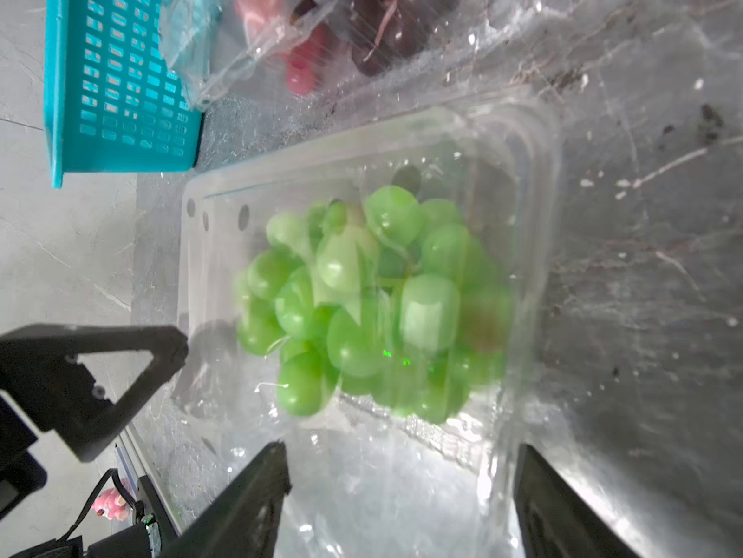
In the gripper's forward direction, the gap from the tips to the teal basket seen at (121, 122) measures 9.3 in.
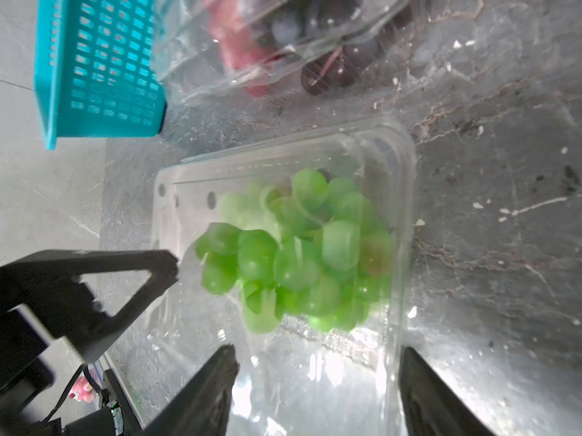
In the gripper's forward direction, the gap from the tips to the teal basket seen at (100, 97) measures 8.8 in.
